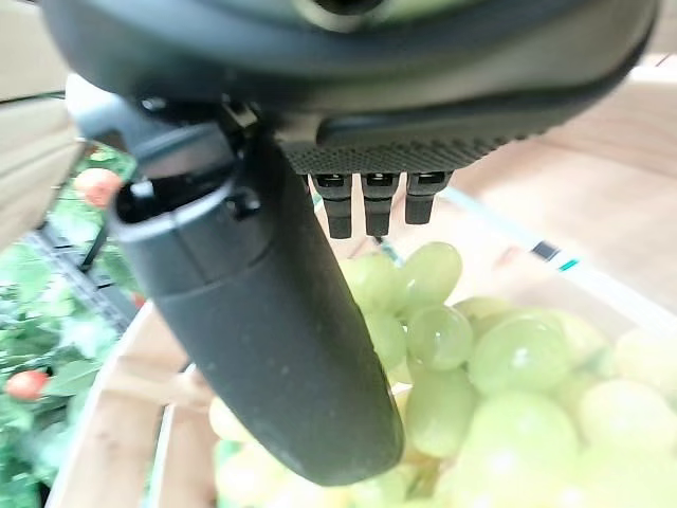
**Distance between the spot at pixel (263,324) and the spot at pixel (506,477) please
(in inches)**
3.4in

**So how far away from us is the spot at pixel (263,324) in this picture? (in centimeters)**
6.5cm

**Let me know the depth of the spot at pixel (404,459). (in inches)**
4.9in

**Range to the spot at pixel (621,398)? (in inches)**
3.7in

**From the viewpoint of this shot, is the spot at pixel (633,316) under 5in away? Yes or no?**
No

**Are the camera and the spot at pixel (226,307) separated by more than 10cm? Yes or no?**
No

